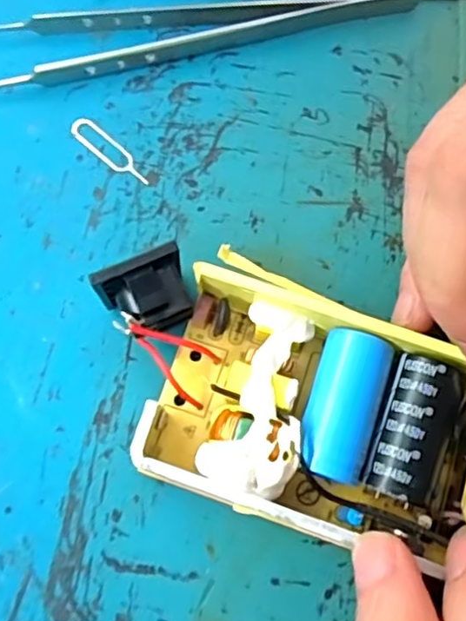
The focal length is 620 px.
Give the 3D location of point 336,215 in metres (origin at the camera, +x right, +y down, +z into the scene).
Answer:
(0.032, -0.030, 0.193)

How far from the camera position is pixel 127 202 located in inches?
7.71

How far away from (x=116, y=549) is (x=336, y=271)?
0.10 m

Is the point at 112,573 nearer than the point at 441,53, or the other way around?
the point at 112,573

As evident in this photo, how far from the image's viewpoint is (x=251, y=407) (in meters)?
0.16

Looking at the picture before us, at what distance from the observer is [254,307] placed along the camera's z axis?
17.0cm

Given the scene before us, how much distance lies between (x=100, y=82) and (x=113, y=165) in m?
0.03

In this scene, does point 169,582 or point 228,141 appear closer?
point 169,582

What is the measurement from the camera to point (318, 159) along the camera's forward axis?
197 mm

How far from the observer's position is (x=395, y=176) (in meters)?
0.20

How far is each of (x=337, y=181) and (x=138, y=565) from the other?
127mm

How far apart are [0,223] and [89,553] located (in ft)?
0.34

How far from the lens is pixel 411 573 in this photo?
0.442ft

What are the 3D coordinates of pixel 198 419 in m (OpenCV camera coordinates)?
(-0.010, 0.030, 0.175)

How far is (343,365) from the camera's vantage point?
0.16m

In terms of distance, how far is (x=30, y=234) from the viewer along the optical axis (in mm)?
194

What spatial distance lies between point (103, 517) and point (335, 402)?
0.07m

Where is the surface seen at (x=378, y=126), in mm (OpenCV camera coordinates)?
(48, -60, 199)

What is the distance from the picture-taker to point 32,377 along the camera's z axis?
0.18 m

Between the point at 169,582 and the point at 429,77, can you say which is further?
the point at 429,77

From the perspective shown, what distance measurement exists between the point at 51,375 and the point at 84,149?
0.241 ft
